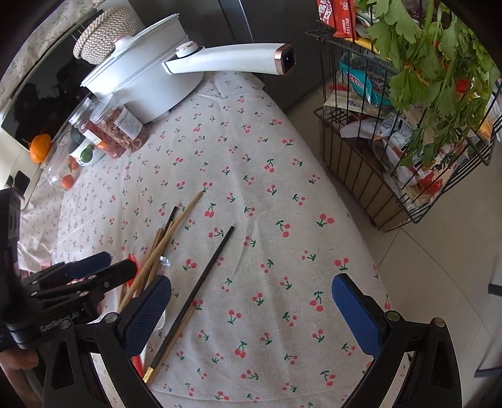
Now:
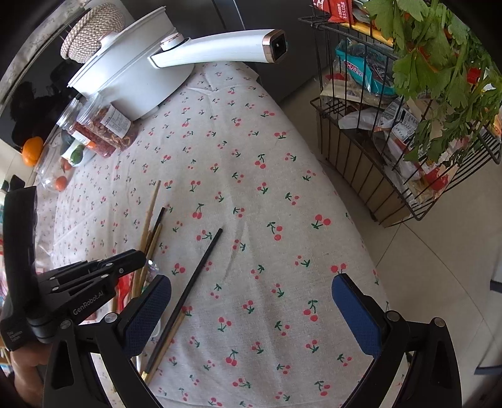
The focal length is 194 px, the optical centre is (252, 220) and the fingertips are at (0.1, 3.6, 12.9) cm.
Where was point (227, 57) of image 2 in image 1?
[240, 68]
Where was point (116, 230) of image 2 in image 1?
[126, 228]
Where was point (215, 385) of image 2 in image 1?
[223, 378]
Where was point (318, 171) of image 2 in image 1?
[322, 175]
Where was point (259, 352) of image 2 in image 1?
[267, 343]
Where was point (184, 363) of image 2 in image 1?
[192, 357]
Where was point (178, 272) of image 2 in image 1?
[190, 267]
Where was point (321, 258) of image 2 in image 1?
[325, 253]
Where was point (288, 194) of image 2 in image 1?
[295, 195]
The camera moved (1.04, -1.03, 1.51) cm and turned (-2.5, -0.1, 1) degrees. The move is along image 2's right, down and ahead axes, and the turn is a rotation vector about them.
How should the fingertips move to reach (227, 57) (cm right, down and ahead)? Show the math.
In image 1: (240, 68)
Lens distortion: too large to triangulate
Depth by eye ≈ 15.6 cm
Right of the camera ≈ -2.7 cm
Down from the camera ≈ -18.2 cm
From the fingertips = (right, down, depth) - fingertips = (-2.7, -18.2, 15.6) - (0.1, 3.6, 12.9) = (-2.8, -21.8, 2.7) cm
Between the fingers? no
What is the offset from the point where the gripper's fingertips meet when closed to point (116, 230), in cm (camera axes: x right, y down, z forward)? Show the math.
In image 1: (126, 228)
Lens distortion: too large to triangulate
Depth by eye ≈ 23.5 cm
Right of the camera ≈ -20.2 cm
Down from the camera ≈ 1.4 cm
From the fingertips = (right, down, depth) - fingertips = (-20.2, 1.4, 23.5) - (0.1, 3.6, 12.9) = (-20.3, -2.2, 10.6) cm
Between the fingers? no
